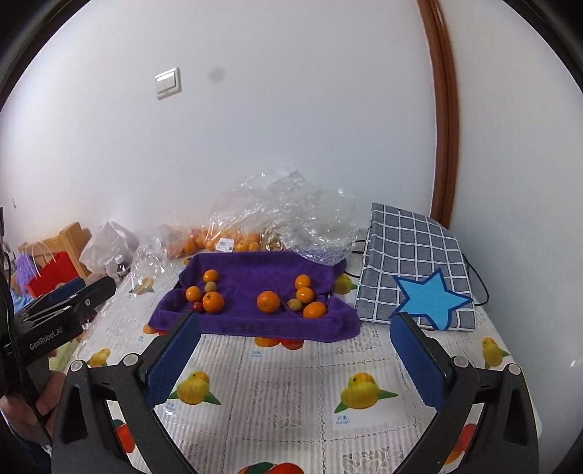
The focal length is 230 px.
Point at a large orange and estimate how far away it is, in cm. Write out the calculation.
Position in the image: (268, 302)
Opposite edges: (256, 302), (280, 302)
Apparent span = 280 - 256 = 24 px
Real span ≈ 4.2 cm
Depth = focal length × real span / apparent span = 230 × 4.2 / 24 = 40.2 cm
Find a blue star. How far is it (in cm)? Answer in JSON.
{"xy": [430, 298], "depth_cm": 35.6}
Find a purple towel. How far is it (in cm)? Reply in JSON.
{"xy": [246, 274], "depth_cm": 50.6}
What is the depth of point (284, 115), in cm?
52.4
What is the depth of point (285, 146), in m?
0.57
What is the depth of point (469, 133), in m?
0.41
